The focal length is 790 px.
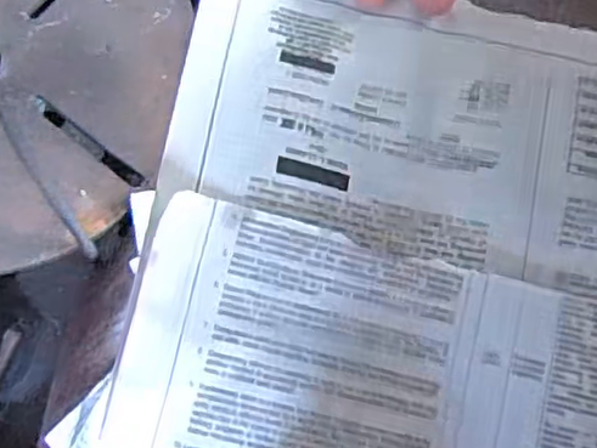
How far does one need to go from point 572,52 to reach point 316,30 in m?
0.088

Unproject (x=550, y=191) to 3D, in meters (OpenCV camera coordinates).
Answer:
(0.083, -0.011, 0.265)

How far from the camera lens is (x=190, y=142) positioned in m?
0.241

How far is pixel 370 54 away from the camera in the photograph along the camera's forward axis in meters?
0.260

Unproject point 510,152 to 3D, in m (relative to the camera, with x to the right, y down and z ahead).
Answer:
(0.070, -0.024, 0.265)

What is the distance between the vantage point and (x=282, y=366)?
9.43 inches

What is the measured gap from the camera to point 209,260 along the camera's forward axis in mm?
237

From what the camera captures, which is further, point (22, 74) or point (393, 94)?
point (22, 74)

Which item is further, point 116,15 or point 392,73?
point 116,15

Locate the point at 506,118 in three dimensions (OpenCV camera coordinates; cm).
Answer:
(6.9, -3.5, 26.5)

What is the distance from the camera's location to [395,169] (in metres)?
0.261

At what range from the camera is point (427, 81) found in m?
0.263

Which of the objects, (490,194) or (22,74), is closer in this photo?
(490,194)

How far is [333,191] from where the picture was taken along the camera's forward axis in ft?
0.828

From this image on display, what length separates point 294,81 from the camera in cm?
25.2

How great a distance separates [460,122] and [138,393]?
0.444ft

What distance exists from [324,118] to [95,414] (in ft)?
1.534

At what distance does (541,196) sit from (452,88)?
4.6 cm

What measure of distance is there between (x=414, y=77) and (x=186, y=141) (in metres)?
0.080

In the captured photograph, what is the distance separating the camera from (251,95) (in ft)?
0.813

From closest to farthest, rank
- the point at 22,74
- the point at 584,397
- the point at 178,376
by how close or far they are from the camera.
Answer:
the point at 178,376, the point at 584,397, the point at 22,74

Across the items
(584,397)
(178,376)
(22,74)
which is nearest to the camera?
(178,376)

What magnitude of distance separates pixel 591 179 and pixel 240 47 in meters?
0.124
